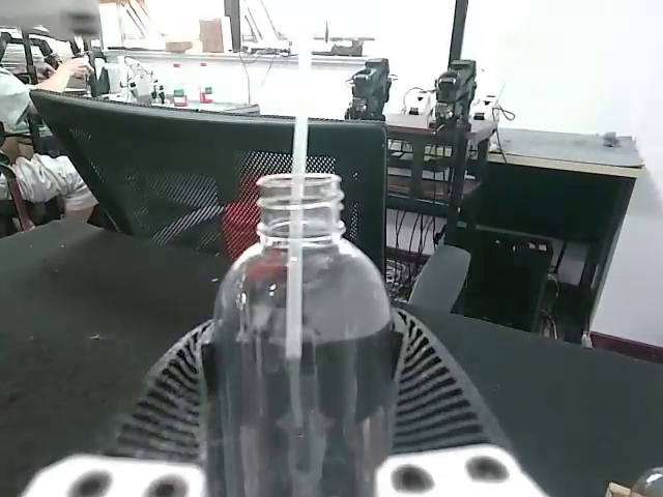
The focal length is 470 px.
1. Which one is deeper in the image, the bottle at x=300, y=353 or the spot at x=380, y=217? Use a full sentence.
Between the bottle at x=300, y=353 and the spot at x=380, y=217, the one that lies farther from the camera is the spot at x=380, y=217.
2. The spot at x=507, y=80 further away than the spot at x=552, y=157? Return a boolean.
true
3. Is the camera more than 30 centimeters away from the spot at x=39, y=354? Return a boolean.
true
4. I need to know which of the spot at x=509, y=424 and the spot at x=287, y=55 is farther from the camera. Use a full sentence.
Of the spot at x=509, y=424 and the spot at x=287, y=55, the one sitting further away is the spot at x=287, y=55.
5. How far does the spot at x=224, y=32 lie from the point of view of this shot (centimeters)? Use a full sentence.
The camera sees the spot at x=224, y=32 at a depth of 229.5 centimeters.
